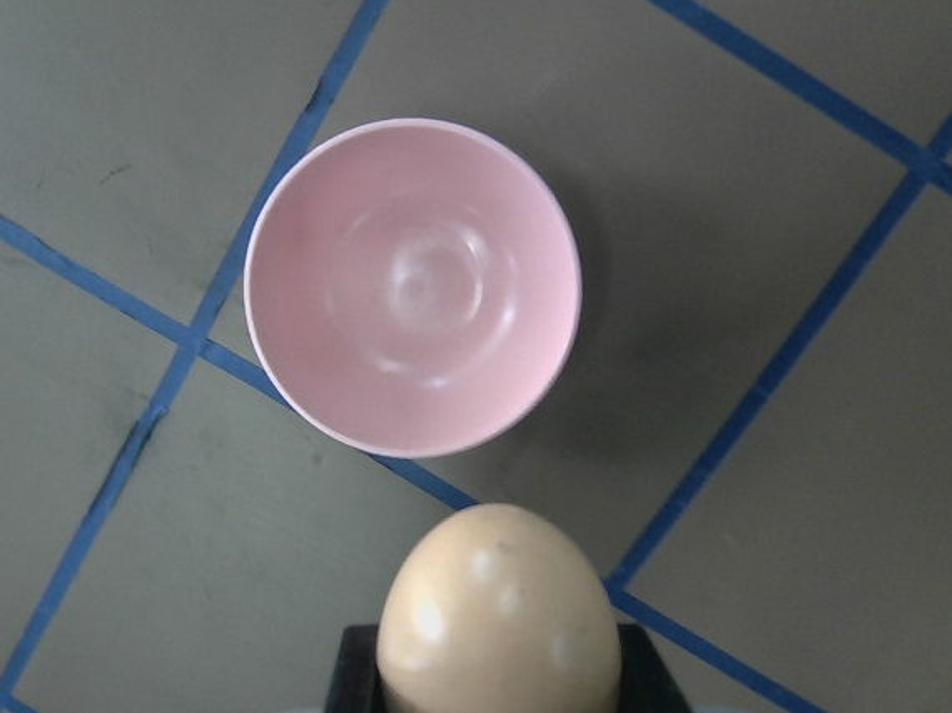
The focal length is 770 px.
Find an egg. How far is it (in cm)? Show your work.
Location: (500, 648)
Edges: (378, 647), (618, 647)
Apparent span = 618 - 378 = 240 px
True span ≈ 4.4 cm
Depth = focal length * true span / apparent span = 770 * 4.4 / 240 = 14.1 cm
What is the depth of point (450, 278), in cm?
34.7
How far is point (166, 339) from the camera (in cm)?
37.2
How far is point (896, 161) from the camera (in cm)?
32.3
